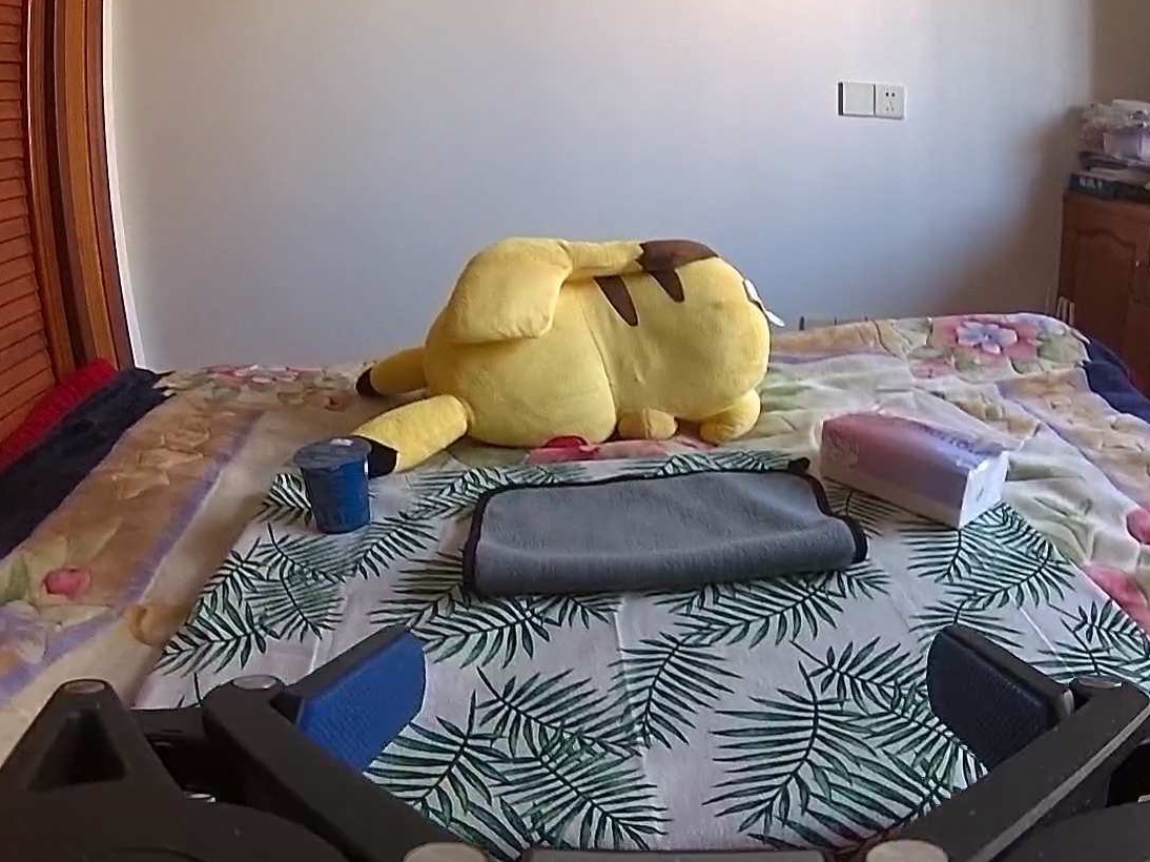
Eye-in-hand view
Input: The tissue box — real length? (in meters) Tell me briefly.
Output: I'd put the tissue box at 0.171m.
Input: Please determine how far apart the blue cup at (332, 466) and the grey towel at (664, 532) are. (in meters) Tell me briefly.
Output: I get 0.279m.
Input: Before I do anything, I need to know how wide the tissue box is. (in meters) Tell me briefly.
Output: Best guess: 0.077m.
Input: What distance is the tissue box from the camera at? (in meters) Tell me briefly.
Output: 0.633m or so.
